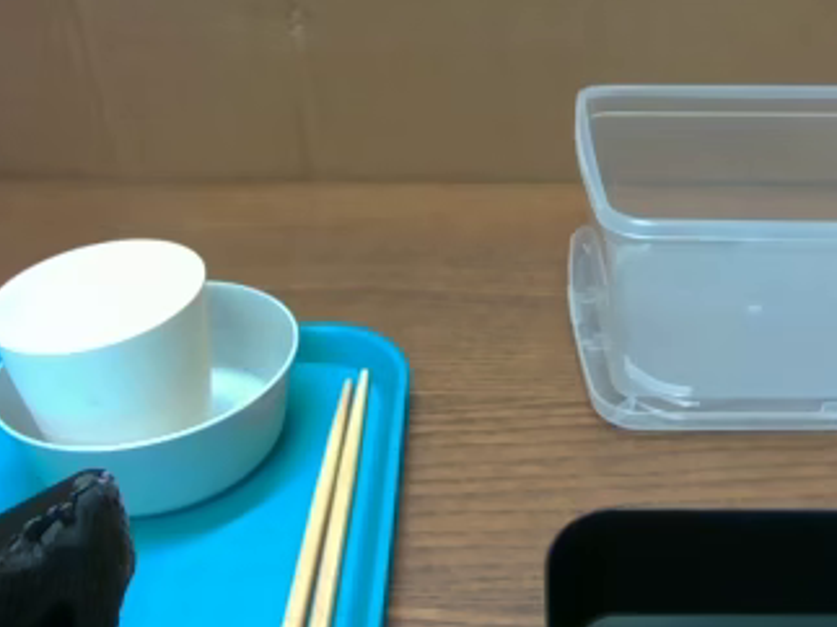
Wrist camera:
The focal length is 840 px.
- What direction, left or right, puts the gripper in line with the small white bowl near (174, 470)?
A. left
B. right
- A
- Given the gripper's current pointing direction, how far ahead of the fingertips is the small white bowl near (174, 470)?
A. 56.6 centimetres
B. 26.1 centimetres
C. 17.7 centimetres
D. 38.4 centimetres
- C
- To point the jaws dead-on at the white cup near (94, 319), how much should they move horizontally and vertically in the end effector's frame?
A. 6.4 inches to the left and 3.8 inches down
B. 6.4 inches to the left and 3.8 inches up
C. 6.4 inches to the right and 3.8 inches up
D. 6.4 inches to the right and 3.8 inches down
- A
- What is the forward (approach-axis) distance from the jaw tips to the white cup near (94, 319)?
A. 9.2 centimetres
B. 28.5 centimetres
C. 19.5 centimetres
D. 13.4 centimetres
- C
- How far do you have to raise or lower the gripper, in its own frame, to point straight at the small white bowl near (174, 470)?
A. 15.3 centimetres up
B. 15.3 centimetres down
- B
